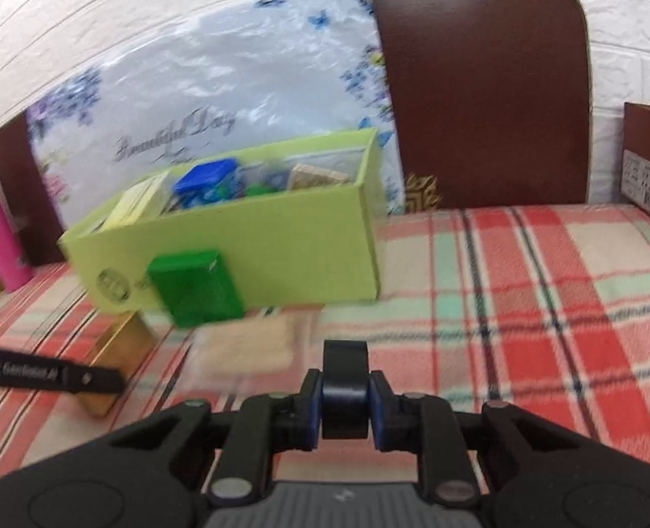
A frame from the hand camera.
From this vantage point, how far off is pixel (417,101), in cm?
33.8 cm
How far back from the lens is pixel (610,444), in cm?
13.5 cm
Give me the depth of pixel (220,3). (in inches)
13.0 in
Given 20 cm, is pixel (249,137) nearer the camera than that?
no
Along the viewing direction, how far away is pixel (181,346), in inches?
10.7 in
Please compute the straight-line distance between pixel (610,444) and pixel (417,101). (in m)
0.324 m
